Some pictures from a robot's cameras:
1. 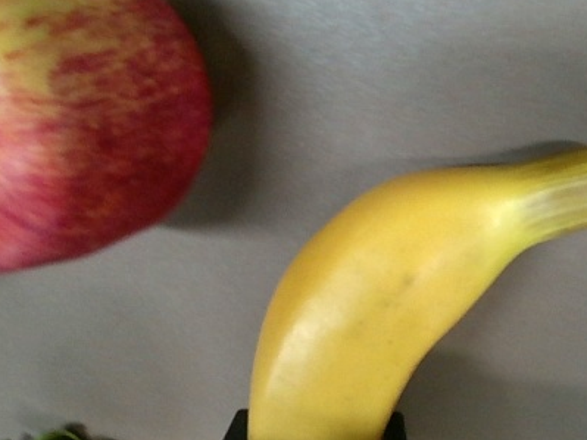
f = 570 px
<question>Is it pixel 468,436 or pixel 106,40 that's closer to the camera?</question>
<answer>Pixel 106,40</answer>
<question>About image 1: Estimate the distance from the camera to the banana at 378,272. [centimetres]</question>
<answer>About 11.7 cm</answer>
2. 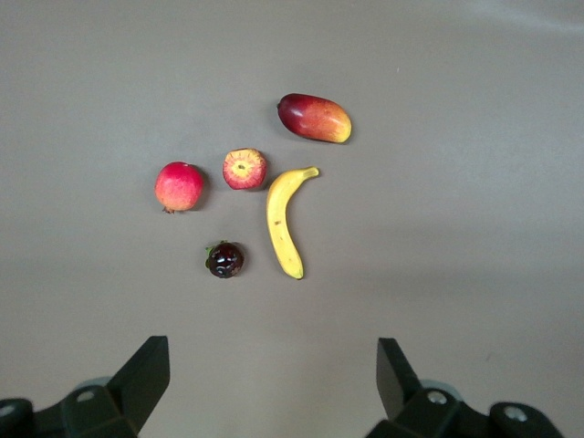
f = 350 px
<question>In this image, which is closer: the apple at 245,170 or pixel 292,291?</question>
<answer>The apple at 245,170</answer>
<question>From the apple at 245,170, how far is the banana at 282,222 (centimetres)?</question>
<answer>About 10.5 cm</answer>
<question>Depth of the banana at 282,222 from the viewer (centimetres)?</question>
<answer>About 58.4 cm</answer>
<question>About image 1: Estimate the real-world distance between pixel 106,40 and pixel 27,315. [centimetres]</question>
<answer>About 13.7 cm</answer>
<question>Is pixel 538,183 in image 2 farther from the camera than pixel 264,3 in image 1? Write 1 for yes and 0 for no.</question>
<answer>1</answer>
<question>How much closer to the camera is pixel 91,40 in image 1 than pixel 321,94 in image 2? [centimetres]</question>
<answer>47.7 cm</answer>
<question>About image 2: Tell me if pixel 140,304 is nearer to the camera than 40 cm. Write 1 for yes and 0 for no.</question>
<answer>0</answer>
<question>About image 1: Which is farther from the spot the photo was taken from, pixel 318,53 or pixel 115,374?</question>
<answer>Pixel 115,374</answer>
